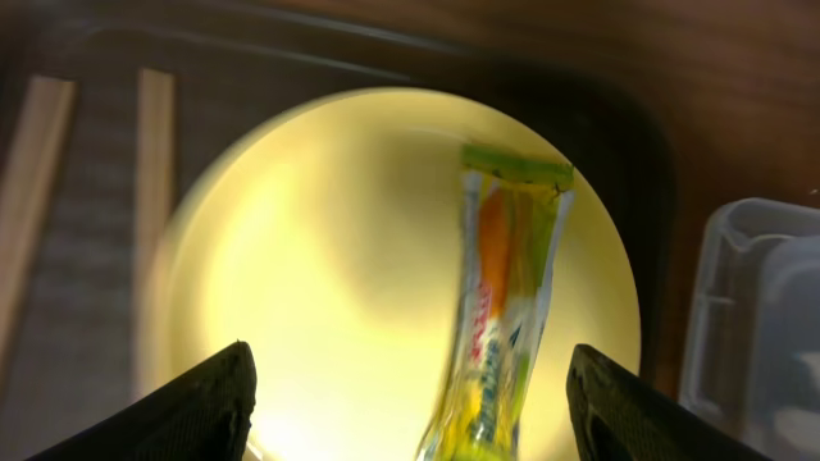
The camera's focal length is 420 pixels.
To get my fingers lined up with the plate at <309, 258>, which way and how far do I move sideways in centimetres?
left by 4.2 cm
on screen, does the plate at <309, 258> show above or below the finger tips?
above
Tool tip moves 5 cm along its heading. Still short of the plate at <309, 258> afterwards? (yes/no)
yes
